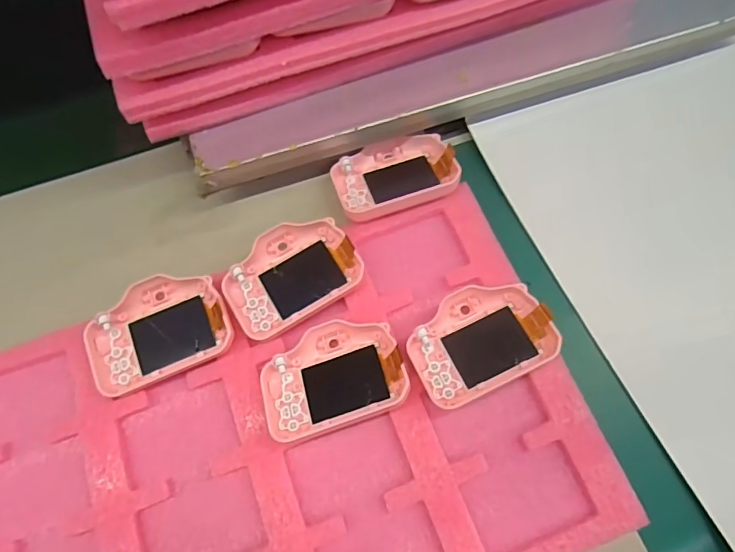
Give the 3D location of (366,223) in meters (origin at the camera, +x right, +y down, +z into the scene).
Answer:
(-0.001, -0.036, 0.334)

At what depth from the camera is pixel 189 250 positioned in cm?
34.3

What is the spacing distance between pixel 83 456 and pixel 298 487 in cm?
12.6

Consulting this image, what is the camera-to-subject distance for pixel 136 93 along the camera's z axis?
287mm

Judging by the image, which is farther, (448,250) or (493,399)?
(448,250)

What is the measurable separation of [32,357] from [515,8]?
38.6 cm

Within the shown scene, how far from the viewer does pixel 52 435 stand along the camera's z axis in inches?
11.61

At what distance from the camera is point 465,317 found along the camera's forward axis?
30.8cm

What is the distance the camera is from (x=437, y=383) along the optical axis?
0.957ft

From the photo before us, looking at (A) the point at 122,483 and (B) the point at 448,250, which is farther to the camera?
(B) the point at 448,250

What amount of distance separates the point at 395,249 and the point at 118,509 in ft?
0.74

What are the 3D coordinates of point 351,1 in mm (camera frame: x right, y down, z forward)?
(-9, -156, 280)

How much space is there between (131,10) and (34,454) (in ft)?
0.83

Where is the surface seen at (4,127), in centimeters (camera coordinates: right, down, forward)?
(-41.7, -17.0, 56.5)

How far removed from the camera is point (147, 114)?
0.959 feet

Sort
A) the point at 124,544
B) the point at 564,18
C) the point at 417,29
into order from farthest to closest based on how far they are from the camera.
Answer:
the point at 564,18 > the point at 417,29 > the point at 124,544

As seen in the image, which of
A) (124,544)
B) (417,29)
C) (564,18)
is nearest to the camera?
(124,544)

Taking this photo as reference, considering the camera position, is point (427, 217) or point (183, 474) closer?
point (183, 474)

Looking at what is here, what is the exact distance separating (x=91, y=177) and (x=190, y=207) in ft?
0.29

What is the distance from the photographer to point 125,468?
285 mm

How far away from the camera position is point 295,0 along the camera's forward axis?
10.53 inches

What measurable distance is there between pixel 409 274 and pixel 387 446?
109 mm

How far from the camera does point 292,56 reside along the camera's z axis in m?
0.29
